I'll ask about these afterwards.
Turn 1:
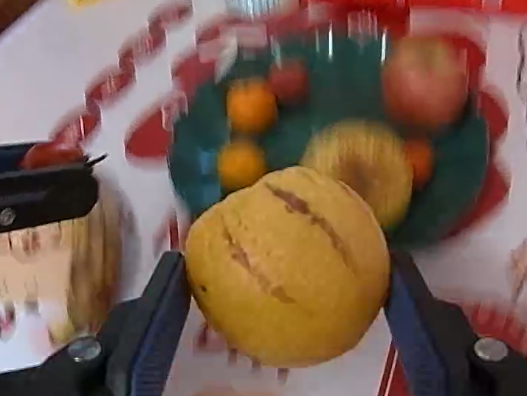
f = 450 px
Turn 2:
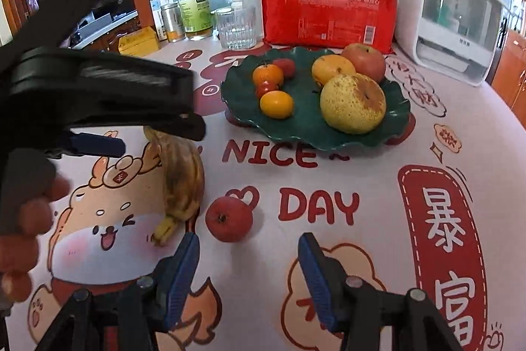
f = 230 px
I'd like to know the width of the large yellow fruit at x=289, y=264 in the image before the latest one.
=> about 1.9 inches
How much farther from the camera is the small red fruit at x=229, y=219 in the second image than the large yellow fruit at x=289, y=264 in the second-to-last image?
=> 2.2 inches
